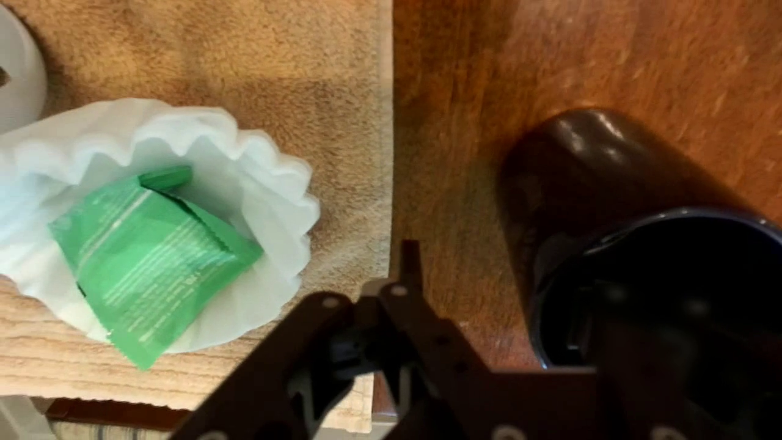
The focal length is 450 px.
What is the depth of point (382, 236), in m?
0.242
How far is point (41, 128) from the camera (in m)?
0.157
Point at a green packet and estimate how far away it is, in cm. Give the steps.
Position in the image: (156, 254)
Edges: (94, 191), (200, 311)
Span in pixels = √((200 − 94)² + (311 − 191)²) = 160 px
Actual span ≈ 7.4 cm
Depth = focal length × actual span ÷ span in pixels = 450 × 7.4 ÷ 160 = 20.8 cm
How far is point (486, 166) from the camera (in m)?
0.222
